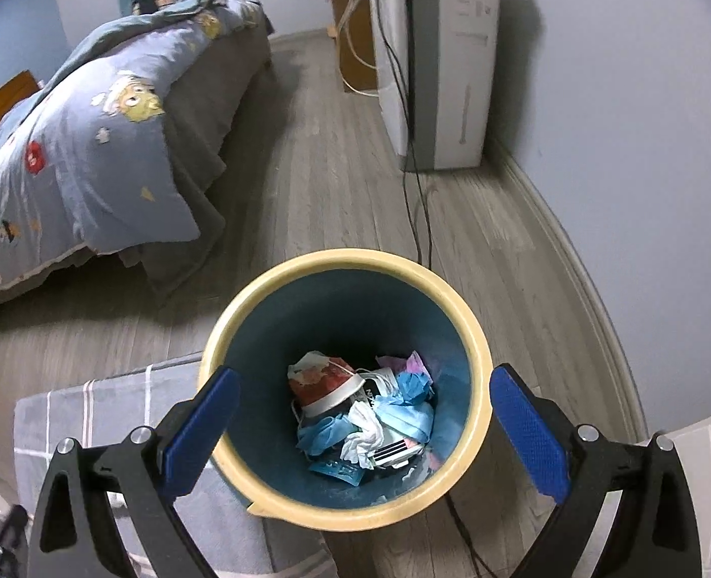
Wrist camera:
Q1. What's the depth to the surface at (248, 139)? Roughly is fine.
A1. about 1003mm

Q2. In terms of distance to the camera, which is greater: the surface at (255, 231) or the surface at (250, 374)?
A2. the surface at (255, 231)

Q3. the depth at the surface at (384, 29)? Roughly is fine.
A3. about 507mm

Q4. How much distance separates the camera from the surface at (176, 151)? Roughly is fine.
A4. about 561mm

